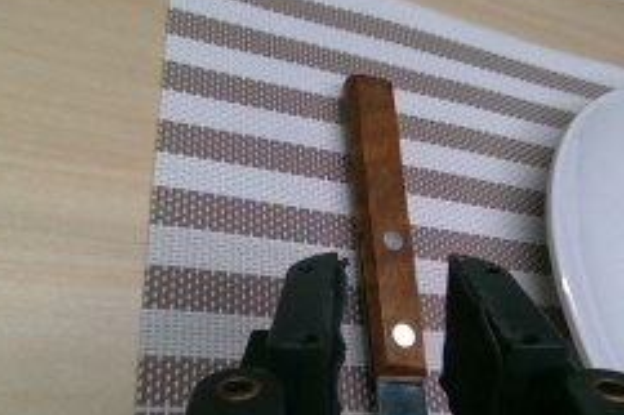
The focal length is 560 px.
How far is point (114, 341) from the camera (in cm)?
12.3
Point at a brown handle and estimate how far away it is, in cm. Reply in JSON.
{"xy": [395, 323], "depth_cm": 14.0}
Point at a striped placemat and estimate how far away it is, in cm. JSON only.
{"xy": [274, 32], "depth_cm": 18.5}
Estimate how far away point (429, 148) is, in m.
0.186
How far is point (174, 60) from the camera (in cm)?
16.4
